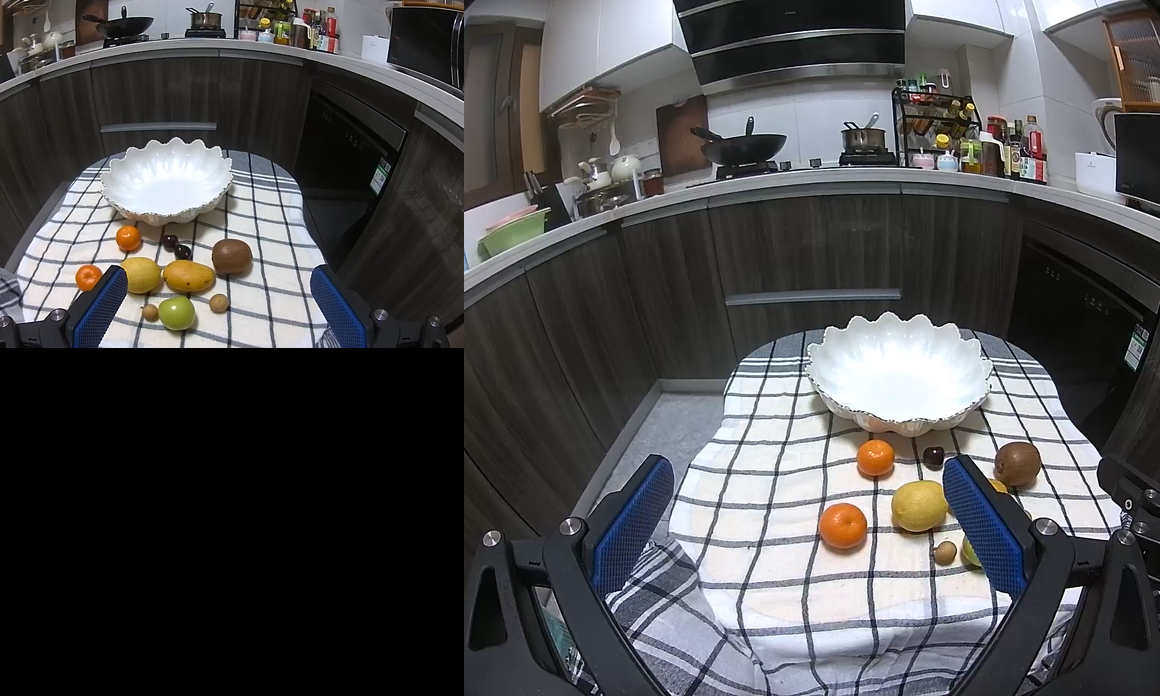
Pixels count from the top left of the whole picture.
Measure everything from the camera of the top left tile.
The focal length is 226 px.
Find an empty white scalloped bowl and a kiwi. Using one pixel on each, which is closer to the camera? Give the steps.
Empty white scalloped bowl: pixel (215, 165), depth ≈ 52.9 cm
Kiwi: pixel (231, 256), depth ≈ 32.9 cm
Compare the depths: 32.9 < 52.9
Closer: kiwi
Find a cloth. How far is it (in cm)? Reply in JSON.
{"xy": [262, 241], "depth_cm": 40.7}
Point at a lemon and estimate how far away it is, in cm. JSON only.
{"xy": [141, 274], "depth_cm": 28.9}
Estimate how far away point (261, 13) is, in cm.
95.7
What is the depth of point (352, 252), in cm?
55.6
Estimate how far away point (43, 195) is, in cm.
101.4
